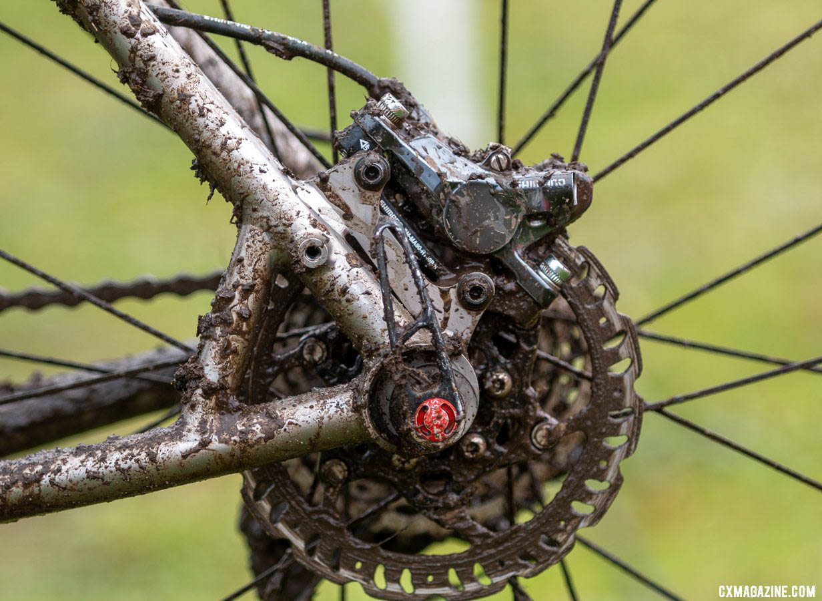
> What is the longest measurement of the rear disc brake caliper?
8.5 centimeters
